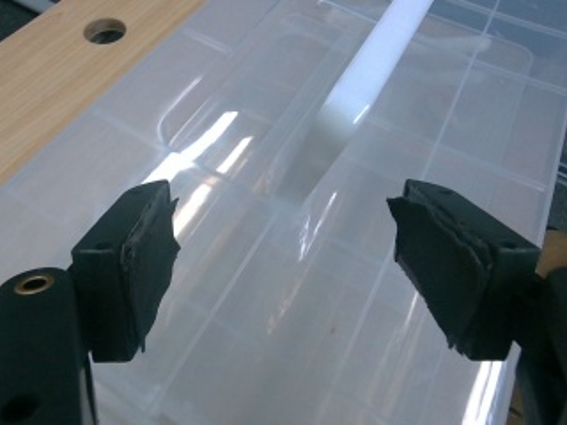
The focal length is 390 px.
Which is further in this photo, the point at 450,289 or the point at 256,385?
the point at 256,385

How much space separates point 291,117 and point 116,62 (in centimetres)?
20.8

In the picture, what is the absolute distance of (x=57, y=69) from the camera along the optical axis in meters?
0.403

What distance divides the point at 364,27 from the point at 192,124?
26.5cm

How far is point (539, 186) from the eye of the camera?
392 millimetres

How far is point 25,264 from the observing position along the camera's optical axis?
0.973 feet

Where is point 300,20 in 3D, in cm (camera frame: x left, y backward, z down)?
(-2.1, -48.7, -24.3)

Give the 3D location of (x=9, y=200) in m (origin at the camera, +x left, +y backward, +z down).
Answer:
(0.241, -0.321, -0.010)

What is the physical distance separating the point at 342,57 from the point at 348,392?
14.24 inches

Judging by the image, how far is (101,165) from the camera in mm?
350

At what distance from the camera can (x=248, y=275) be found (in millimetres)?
313

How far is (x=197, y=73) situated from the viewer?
0.422 metres

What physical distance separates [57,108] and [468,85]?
450mm

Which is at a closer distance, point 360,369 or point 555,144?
point 360,369

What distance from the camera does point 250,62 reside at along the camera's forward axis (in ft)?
1.441

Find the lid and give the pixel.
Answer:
(380, 107)

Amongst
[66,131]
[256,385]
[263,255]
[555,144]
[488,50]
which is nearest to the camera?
[256,385]

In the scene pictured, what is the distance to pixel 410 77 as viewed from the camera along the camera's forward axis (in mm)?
450
